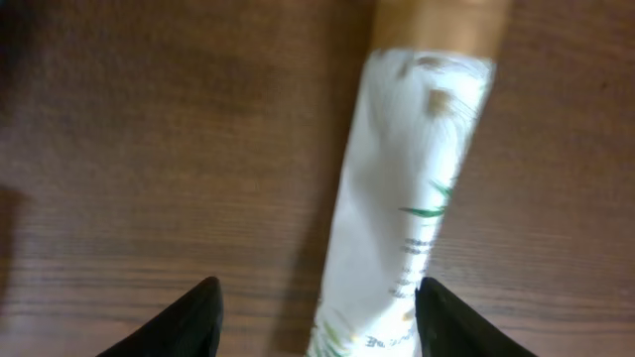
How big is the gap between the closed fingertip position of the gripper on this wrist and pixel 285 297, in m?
0.084

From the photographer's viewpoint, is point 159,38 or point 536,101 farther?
point 536,101

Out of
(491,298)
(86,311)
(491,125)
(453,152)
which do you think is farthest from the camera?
(491,298)

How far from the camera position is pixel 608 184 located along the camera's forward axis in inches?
7.78

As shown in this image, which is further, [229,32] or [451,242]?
[451,242]

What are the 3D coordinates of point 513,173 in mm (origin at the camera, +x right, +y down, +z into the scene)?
(114, -2, 182)

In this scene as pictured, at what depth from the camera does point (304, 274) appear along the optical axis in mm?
171

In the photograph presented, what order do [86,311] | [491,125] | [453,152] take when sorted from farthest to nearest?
[491,125] → [86,311] → [453,152]

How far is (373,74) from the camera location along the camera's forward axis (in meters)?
0.135

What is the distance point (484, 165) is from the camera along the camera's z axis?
178 millimetres

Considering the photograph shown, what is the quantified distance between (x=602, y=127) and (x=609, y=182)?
37mm

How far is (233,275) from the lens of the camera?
16.3 centimetres

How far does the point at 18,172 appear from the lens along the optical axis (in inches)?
5.31

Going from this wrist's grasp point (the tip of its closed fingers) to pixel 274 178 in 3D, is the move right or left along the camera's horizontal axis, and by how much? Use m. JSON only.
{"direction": "left", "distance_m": 0.019}

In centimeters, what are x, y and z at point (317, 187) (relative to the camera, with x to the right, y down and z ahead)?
(0.1, 0.5, 16.2)

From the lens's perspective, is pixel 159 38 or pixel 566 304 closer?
pixel 159 38

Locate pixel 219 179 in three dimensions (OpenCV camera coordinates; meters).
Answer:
(-0.045, 0.001, 0.152)

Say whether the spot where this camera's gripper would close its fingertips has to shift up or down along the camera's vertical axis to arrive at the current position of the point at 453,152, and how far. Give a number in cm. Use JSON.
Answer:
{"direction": "up", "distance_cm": 4.5}

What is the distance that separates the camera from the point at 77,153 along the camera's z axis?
0.138 meters

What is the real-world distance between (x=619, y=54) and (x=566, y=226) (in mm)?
103

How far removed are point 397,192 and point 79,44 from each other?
142 millimetres

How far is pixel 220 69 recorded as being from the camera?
0.142 meters

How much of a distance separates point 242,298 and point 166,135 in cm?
9.0

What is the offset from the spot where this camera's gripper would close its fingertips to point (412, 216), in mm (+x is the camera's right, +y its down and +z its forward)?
(39, -19, 33)

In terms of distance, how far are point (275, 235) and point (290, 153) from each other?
4.2cm

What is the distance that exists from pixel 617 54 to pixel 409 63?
146mm

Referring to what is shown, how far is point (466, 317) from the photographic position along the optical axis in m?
0.068
